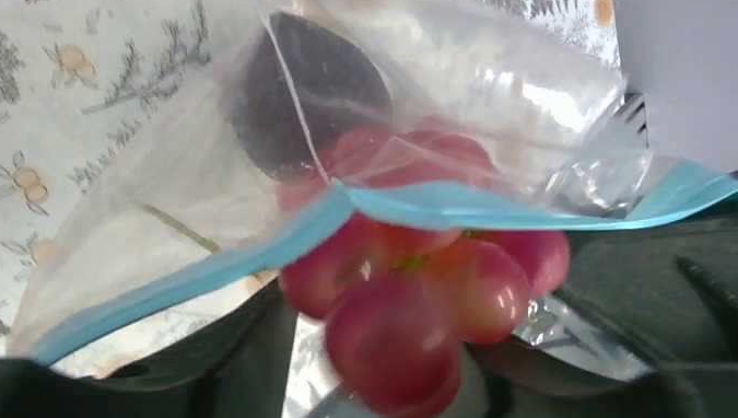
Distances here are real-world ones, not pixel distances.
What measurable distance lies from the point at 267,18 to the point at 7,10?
12.5 centimetres

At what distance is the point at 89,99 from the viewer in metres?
0.230

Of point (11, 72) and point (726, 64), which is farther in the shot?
point (726, 64)

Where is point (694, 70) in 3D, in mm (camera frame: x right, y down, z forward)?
(377, -160, 548)

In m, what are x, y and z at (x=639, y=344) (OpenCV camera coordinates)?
(0.064, 0.032, 0.110)

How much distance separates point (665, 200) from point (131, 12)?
0.248 m

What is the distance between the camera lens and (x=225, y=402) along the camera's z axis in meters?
0.075

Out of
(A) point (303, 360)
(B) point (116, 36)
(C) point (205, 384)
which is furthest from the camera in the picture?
(A) point (303, 360)

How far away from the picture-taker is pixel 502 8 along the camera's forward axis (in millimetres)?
414

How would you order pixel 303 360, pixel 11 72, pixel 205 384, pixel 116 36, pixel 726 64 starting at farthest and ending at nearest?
pixel 726 64
pixel 303 360
pixel 116 36
pixel 11 72
pixel 205 384

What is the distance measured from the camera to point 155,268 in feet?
0.841

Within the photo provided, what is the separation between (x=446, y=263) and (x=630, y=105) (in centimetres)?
60.5

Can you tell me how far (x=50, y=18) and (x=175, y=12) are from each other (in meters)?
0.058

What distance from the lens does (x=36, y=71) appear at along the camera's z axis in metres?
0.215

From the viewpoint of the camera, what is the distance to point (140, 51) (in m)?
0.241

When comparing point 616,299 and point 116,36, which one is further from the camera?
point 116,36

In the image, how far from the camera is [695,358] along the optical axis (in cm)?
11.4

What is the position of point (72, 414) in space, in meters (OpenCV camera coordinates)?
(-0.027, 0.018, 0.041)

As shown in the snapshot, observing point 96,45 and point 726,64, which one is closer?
point 96,45

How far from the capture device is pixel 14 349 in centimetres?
22.3

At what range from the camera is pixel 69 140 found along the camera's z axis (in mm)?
226

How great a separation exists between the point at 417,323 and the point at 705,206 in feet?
0.224

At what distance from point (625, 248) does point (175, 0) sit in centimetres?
24.6
